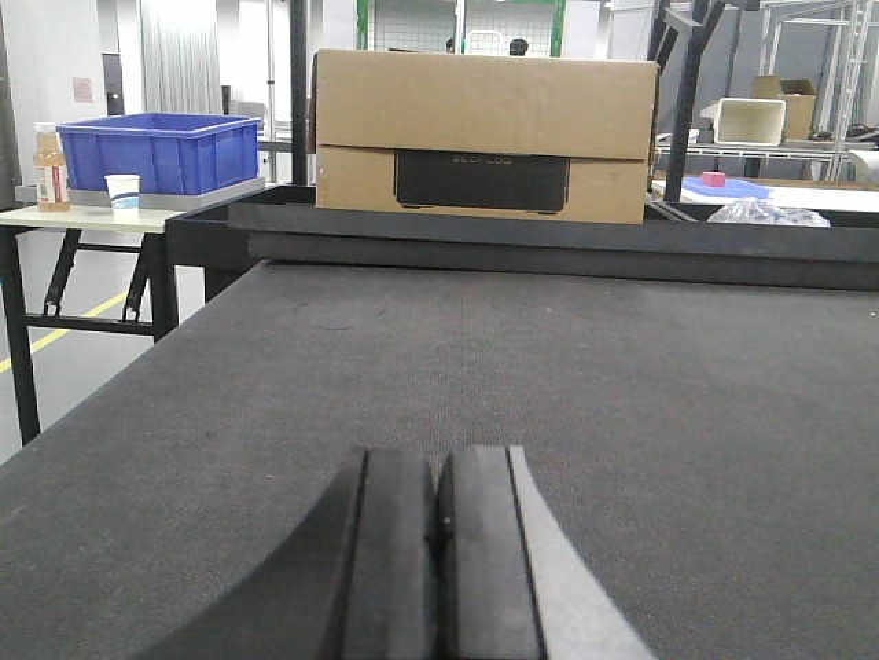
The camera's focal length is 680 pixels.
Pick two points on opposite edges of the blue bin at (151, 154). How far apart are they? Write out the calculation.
Physical size ≈ 49.0 cm
Edges: (63, 154), (258, 154)
Apparent size = 258 - 63 = 195 px
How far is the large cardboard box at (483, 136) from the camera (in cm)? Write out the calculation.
Physical size ≈ 46.4 cm
Edges: (314, 129), (650, 144)
Apparent size = sqrt((650 - 314)^2 + (144 - 129)^2) = 336 px
Depth = focal length * physical size / apparent size = 680 * 46.4 / 336 = 93.9 cm
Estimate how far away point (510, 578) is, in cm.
8.3
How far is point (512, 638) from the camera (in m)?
0.07
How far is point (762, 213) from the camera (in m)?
1.61
